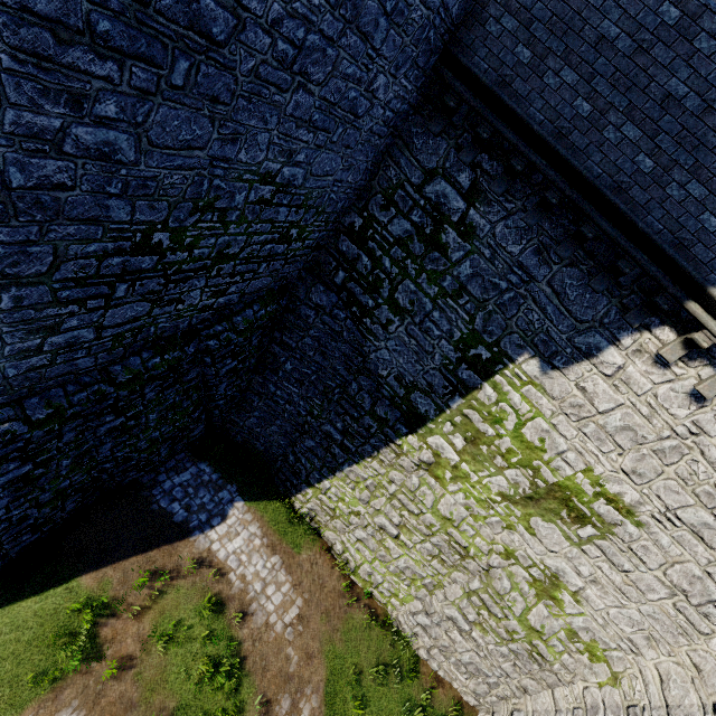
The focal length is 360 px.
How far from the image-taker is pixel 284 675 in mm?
10281

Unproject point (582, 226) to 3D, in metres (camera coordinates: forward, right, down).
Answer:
(7.23, 4.53, -2.66)

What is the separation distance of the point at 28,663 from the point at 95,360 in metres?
7.15

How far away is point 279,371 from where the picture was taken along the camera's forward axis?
12.1 m

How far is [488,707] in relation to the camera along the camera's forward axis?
12758mm

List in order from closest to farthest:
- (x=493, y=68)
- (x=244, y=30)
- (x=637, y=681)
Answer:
(x=244, y=30)
(x=493, y=68)
(x=637, y=681)

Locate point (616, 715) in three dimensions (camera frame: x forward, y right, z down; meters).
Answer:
(9.86, 7.13, 9.84)

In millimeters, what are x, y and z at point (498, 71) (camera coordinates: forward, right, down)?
(6969, 2733, -5586)

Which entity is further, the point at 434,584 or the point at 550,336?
the point at 434,584

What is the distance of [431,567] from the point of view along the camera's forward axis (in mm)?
12094

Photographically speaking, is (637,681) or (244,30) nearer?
(244,30)

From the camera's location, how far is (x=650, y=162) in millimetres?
6355

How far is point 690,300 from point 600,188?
2.73m

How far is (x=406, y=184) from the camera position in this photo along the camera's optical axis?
8969 millimetres

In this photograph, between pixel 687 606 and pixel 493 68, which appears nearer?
pixel 493 68

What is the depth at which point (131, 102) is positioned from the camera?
4035mm

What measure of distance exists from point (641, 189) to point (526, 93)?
2.81m

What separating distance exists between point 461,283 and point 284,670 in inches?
471

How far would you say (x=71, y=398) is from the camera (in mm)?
7188

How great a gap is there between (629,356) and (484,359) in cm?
305

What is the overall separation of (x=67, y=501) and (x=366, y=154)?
11359 mm

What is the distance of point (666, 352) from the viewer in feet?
24.2

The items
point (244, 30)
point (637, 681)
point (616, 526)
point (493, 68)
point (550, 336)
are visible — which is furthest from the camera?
point (637, 681)
